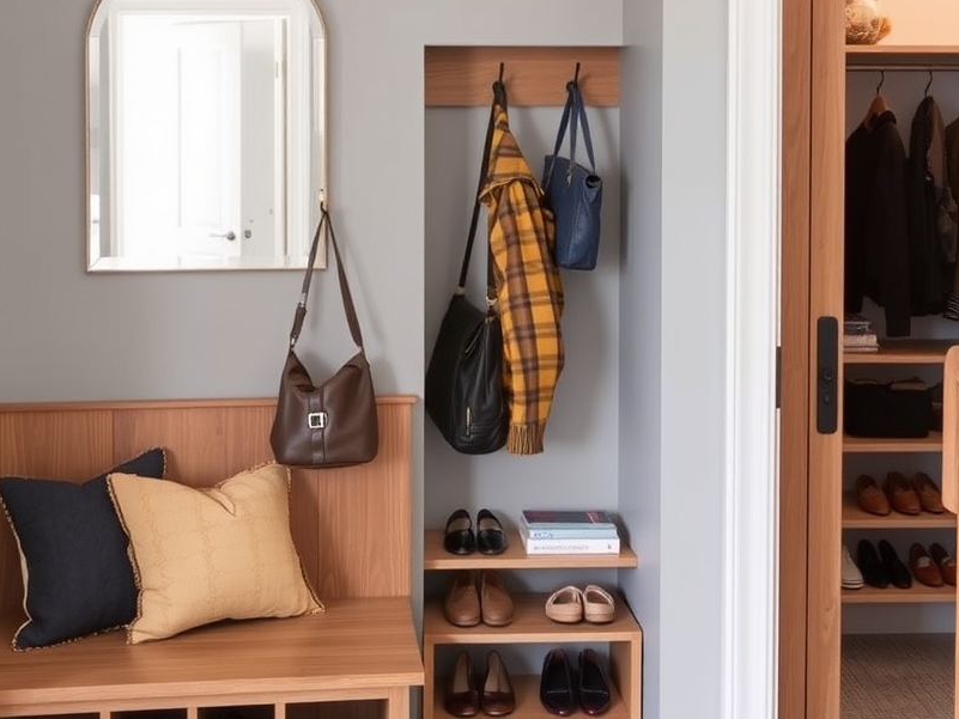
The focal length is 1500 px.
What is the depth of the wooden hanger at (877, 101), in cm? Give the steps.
Edges: (884, 74), (865, 127)
Physical size across the view ~ 17.4 cm
Size in the image = sqrt((884 - 865)**2 + (127 - 74)**2) = 56 px
Distance = focal length * physical size / size in the image = 1500 * 17.4 / 56 = 466.1 cm
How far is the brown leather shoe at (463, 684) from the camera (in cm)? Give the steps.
Edges: (462, 650), (462, 718)
Physical size across the view ~ 15.2 cm
Size in the image = 718 - 650 = 68 px
Distance = focal length * physical size / size in the image = 1500 * 15.2 / 68 = 335.3 cm
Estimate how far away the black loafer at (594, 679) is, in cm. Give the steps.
Edges: (591, 650), (592, 716)
Physical size across the view ~ 15.0 cm
Size in the image = sqrt((592 - 591)**2 + (716 - 650)**2) = 66 px
Distance = focal length * physical size / size in the image = 1500 * 15.0 / 66 = 340.9 cm
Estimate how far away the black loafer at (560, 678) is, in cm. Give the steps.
Edges: (555, 648), (559, 716)
Physical size across the view ~ 15.5 cm
Size in the image = sqrt((559 - 555)**2 + (716 - 648)**2) = 68 px
Distance = focal length * physical size / size in the image = 1500 * 15.5 / 68 = 341.9 cm
